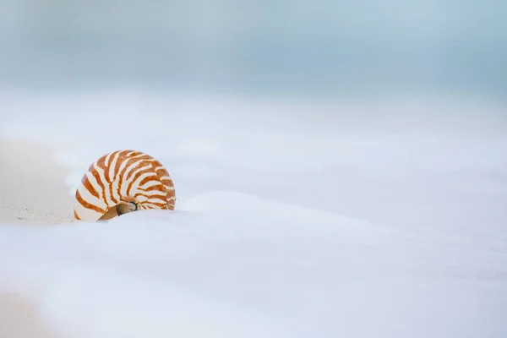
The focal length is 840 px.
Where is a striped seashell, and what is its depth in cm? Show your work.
Position in the image: (122, 187)
Endpoints: (75, 197), (170, 177)
Apparent size = √((170 − 75)² + (197 − 177)²) = 97 px
Actual size ≈ 12.5 cm
Distance from the camera = focal length × actual size / apparent size = 840 × 12.5 / 97 = 108.2 cm
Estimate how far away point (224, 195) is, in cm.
128.9
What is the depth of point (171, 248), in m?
0.903
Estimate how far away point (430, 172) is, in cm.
126.6
